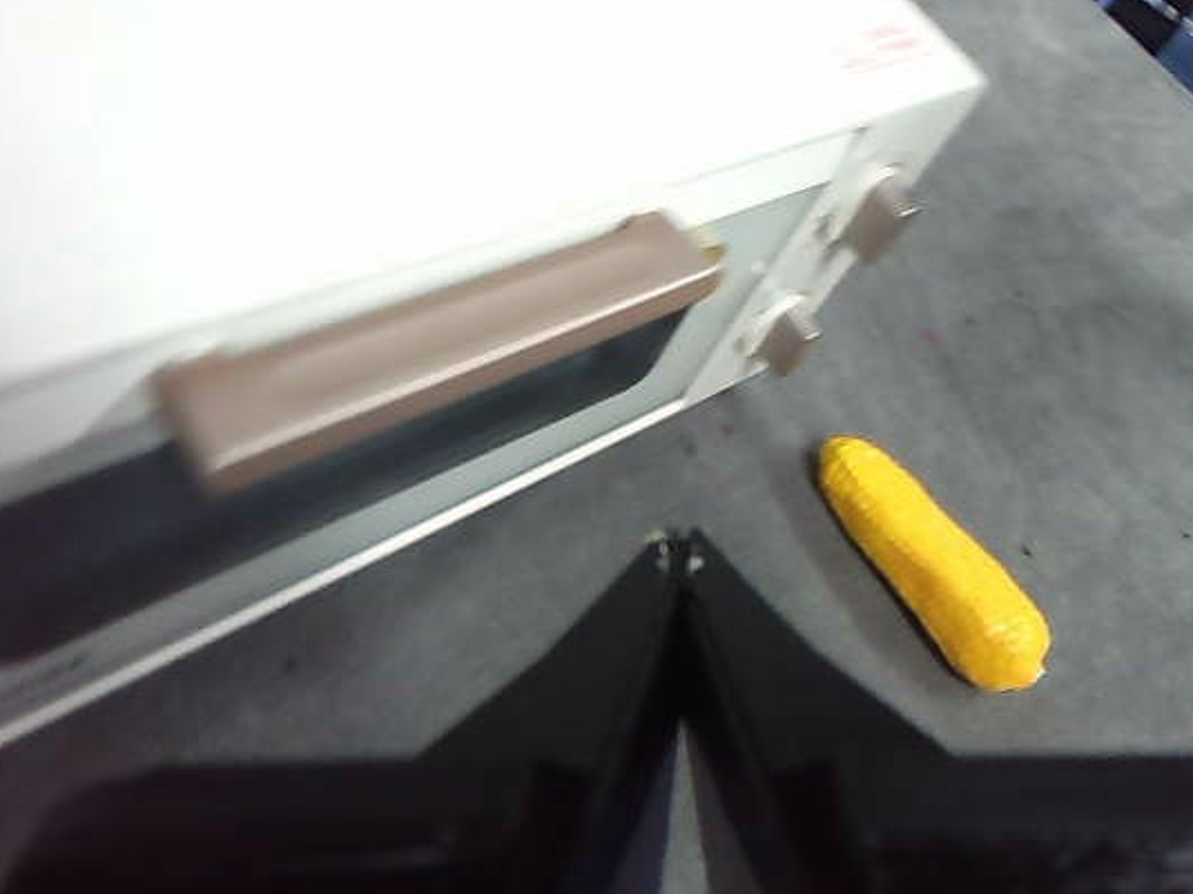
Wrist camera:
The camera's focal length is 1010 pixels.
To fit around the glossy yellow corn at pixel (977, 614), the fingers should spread 4.0cm.
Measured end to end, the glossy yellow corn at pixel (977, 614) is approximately 13.5cm.
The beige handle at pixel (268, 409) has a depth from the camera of 20.1cm.
